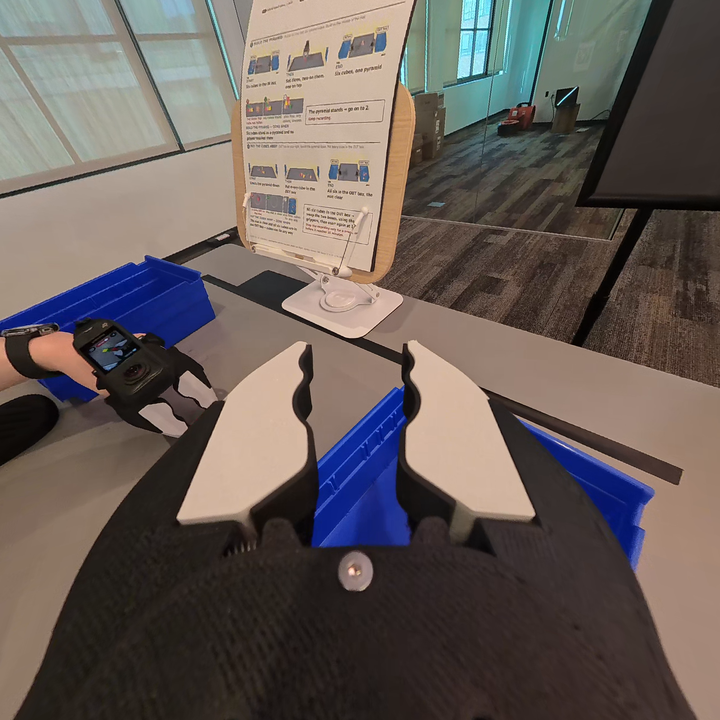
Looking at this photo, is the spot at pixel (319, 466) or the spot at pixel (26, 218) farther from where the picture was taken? the spot at pixel (26, 218)
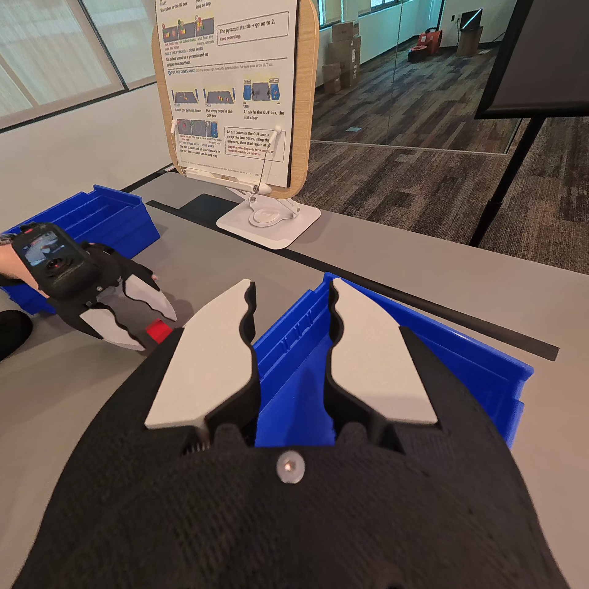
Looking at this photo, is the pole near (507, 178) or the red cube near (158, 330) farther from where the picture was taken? the pole
